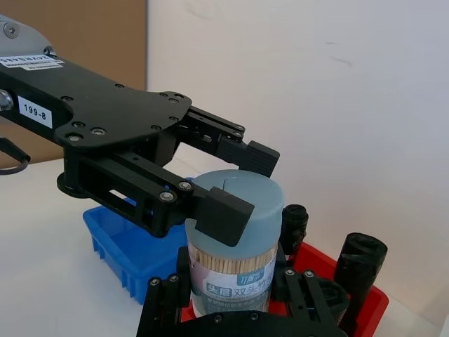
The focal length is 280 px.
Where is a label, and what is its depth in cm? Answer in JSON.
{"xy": [231, 285], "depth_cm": 12.1}
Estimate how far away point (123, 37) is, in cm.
75.3
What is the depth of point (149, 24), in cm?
77.9
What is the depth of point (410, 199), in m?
0.413
